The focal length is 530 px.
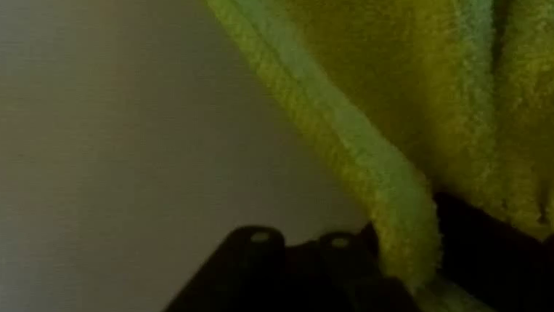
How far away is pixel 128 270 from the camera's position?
7.13 inches

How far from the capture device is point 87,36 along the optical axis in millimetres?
167

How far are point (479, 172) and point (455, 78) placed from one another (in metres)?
0.027

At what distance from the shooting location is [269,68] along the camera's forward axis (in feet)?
0.476

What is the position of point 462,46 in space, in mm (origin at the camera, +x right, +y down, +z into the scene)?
(48, -28, 135)

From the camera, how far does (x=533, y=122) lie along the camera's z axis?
137mm

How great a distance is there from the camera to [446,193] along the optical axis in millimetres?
149

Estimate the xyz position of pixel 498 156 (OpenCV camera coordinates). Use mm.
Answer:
(61, 0, 143)

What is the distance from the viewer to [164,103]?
0.168 metres

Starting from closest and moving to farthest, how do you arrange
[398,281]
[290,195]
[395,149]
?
[398,281] → [395,149] → [290,195]

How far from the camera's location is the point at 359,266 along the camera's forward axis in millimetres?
114

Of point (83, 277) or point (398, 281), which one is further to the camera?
point (83, 277)

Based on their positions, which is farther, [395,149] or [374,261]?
[395,149]

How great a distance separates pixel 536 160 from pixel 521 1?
0.141 ft

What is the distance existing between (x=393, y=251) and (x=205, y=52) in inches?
3.22

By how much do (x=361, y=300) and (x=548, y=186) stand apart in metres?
0.074

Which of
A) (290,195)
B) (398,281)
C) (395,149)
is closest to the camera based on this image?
(398,281)

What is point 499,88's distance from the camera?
0.458 ft

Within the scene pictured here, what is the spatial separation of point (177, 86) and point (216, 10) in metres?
0.029

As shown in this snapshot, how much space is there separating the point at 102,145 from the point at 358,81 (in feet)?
0.273

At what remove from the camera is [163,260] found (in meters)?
0.179

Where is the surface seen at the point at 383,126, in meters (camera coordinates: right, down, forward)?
(0.031, -0.009, 0.151)

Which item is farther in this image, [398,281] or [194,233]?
[194,233]
